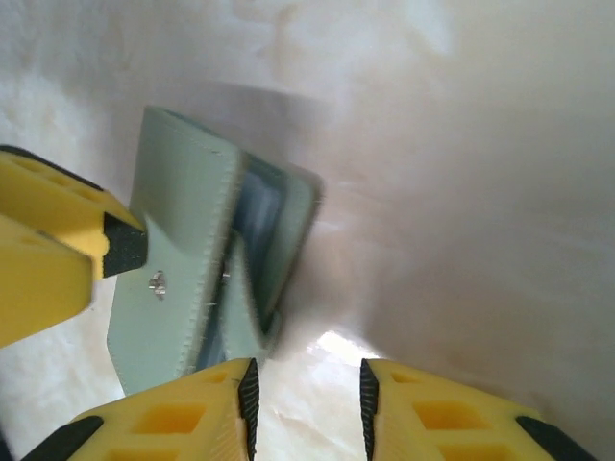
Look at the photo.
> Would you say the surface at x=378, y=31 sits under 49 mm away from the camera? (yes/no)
no
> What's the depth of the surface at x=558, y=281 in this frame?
about 75 mm
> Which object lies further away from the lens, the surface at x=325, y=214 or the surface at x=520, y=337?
the surface at x=325, y=214
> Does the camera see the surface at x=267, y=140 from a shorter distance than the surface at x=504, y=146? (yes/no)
no
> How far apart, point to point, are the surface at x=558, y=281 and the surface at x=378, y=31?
about 72 mm
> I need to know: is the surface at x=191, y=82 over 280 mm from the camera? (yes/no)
no
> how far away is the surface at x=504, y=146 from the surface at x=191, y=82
about 117 mm
